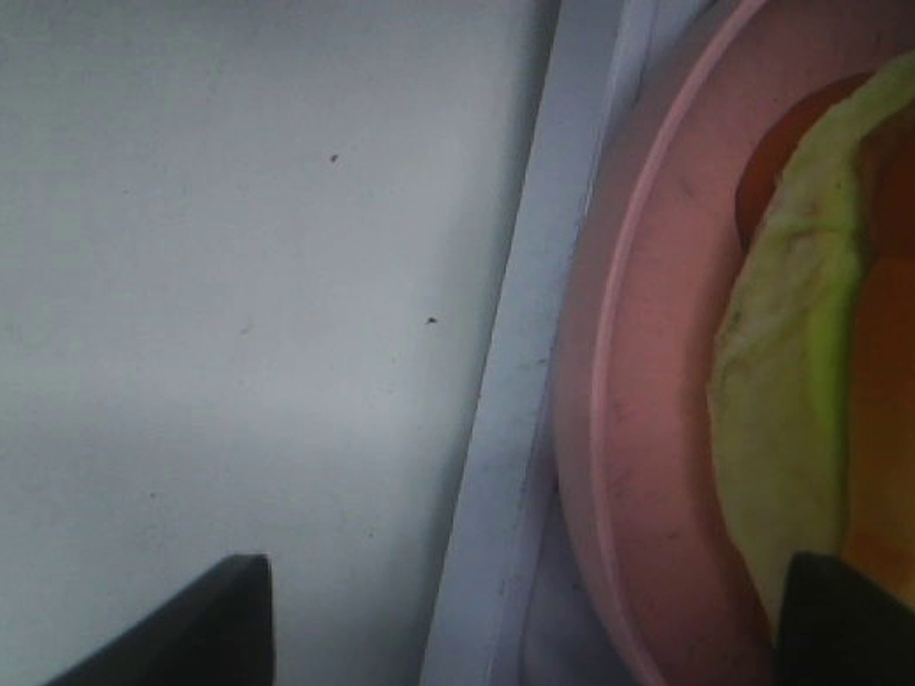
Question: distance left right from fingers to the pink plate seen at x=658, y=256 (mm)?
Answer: right by 29

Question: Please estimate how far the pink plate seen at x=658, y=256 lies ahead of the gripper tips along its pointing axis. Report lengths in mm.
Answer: 87

